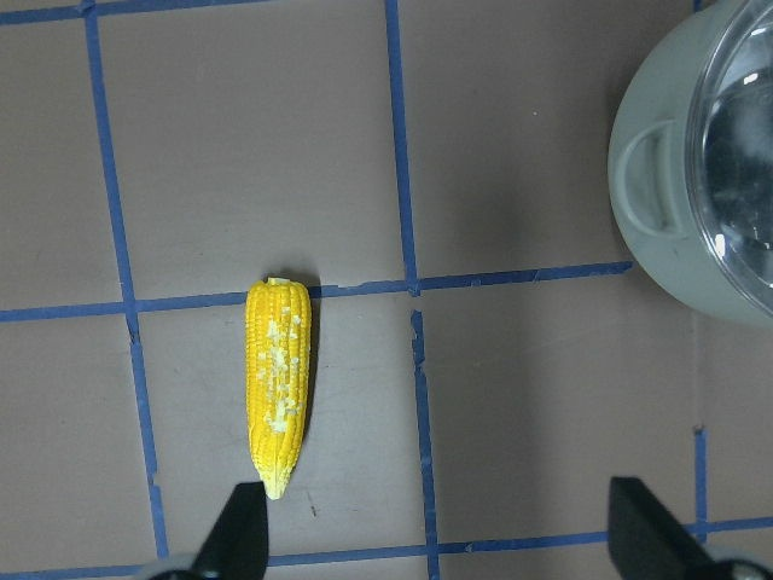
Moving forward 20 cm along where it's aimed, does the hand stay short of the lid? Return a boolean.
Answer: True
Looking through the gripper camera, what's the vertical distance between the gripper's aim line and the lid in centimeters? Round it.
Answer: Up by 16 cm
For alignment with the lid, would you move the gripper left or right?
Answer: Right
